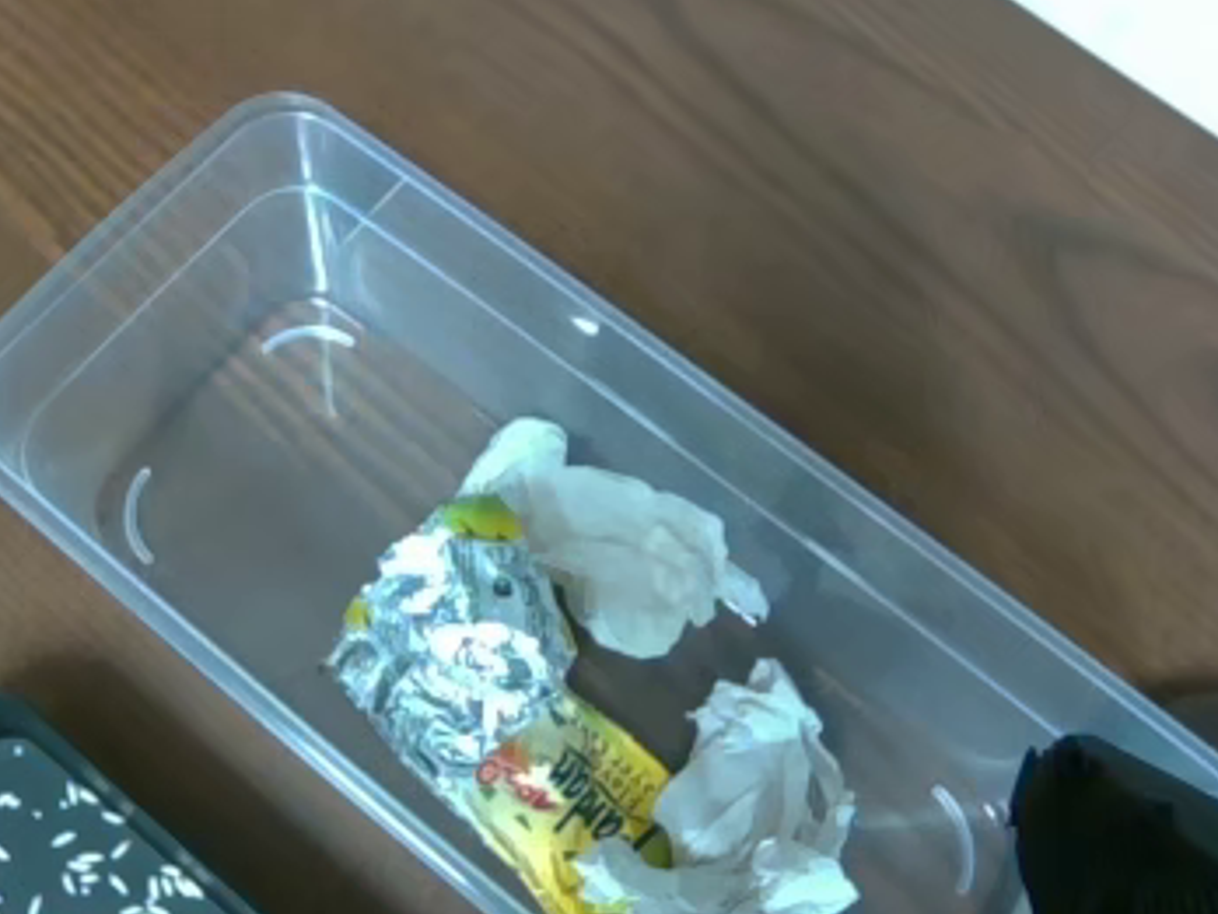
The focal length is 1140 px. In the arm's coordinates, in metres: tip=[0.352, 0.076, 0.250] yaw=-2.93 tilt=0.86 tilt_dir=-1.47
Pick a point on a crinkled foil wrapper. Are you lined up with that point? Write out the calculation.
Crinkled foil wrapper: pixel (453, 660)
Where the gripper would land if lowered vertically: (363, 857)
Error right in the picture ≈ 0.021 m
Error up in the picture ≈ 0.051 m
Picture right, in the arm's axes = (cos(yaw), sin(yaw)) = (cos(-2.93), sin(-2.93)) = (-0.978, -0.210)
Picture up, in the arm's axes = (-sin(yaw), cos(yaw)) = (0.210, -0.978)
Move = error right × picture right + error up × picture up = 0.021 × (-0.978, -0.210) + 0.051 × (0.210, -0.978) = (-0.010, -0.054) m
New position = tip + move = (0.352, 0.076) + (-0.010, -0.054) = (0.342, 0.022) m
Distance to move = √((-0.010)² + (-0.054)²) = 0.055 m
Lined up (within 0.02 m)? 0.055 ≥ 0.02, so no
